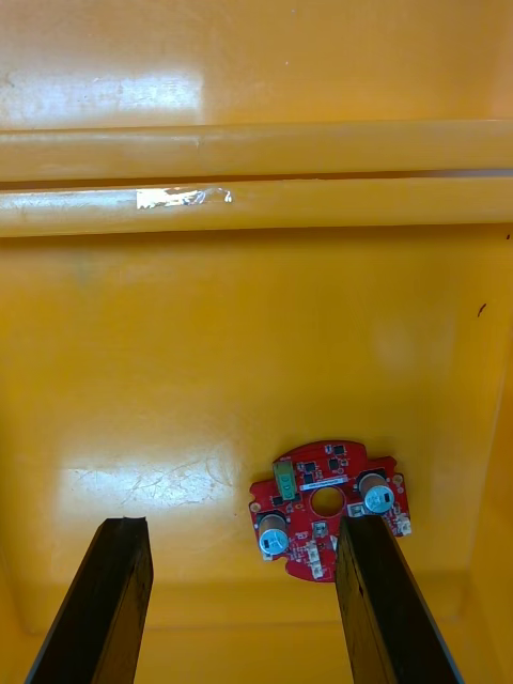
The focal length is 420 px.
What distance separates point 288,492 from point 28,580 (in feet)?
0.611

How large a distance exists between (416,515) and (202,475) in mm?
134

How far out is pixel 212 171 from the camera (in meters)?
0.134

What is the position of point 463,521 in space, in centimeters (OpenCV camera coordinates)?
(13.5, 11.8, 25.9)

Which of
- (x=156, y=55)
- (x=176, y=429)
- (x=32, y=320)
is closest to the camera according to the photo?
(x=156, y=55)

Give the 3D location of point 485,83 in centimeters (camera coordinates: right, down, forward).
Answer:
(10.6, -11.0, 18.4)

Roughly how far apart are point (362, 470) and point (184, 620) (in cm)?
16.7

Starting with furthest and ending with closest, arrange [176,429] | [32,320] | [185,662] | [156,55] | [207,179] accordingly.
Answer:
1. [185,662]
2. [176,429]
3. [32,320]
4. [156,55]
5. [207,179]

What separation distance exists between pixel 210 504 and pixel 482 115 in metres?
0.249

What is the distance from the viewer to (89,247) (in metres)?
0.205

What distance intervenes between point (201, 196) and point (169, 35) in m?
0.094

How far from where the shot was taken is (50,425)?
9.29 inches

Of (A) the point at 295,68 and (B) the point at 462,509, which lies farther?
(B) the point at 462,509

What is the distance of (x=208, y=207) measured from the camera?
0.137 meters

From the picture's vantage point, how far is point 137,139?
5.16 inches

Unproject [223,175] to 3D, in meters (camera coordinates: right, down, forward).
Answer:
(-0.007, -0.050, 0.135)

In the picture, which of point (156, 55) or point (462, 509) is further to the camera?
point (462, 509)

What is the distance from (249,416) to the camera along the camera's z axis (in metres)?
0.235

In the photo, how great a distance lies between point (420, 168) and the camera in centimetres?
13.4

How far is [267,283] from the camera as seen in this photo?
0.211m

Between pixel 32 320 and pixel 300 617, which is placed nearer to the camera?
pixel 32 320

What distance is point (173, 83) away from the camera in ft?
0.601

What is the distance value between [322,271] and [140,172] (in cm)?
10.6
